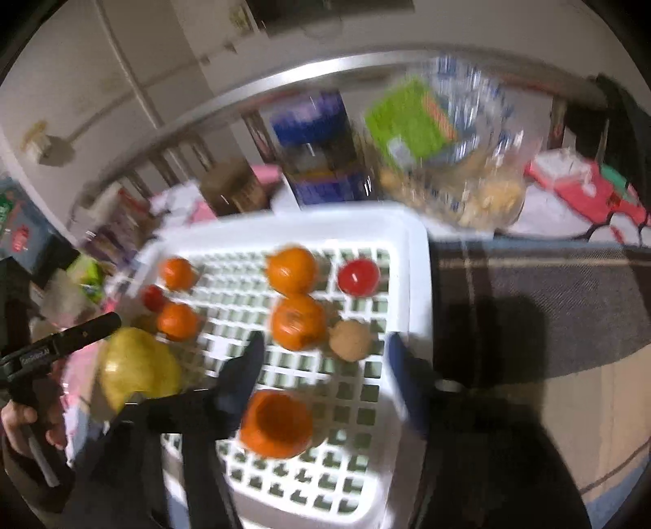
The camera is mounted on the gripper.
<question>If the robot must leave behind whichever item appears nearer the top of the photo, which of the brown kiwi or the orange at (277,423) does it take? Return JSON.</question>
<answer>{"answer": "the orange"}</answer>
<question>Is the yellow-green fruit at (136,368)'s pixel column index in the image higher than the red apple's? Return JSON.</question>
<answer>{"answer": "no"}</answer>
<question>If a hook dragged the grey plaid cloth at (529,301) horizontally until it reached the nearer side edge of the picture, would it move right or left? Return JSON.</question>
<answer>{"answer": "right"}</answer>
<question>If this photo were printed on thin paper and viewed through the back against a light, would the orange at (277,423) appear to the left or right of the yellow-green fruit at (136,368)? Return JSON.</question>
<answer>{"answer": "left"}</answer>
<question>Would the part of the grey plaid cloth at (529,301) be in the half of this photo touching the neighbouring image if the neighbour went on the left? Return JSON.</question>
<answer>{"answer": "no"}</answer>
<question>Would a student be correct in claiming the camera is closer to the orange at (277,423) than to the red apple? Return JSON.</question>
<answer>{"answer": "yes"}</answer>
